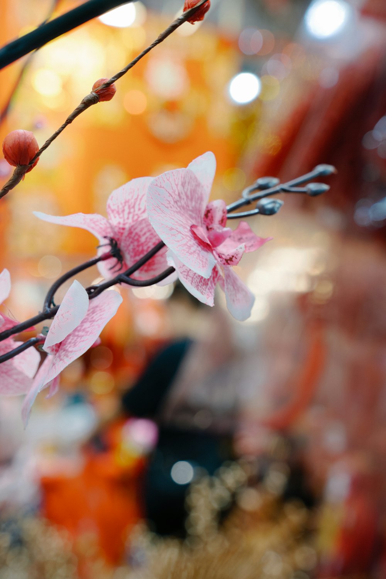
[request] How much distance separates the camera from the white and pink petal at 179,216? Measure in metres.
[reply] Approx. 0.26m
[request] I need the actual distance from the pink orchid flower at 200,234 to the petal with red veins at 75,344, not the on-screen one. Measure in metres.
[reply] Approx. 0.08m
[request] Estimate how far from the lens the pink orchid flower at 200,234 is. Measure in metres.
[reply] Approx. 0.26m
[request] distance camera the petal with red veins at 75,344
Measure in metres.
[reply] Approx. 0.27m
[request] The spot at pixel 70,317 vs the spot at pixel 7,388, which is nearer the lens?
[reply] The spot at pixel 70,317
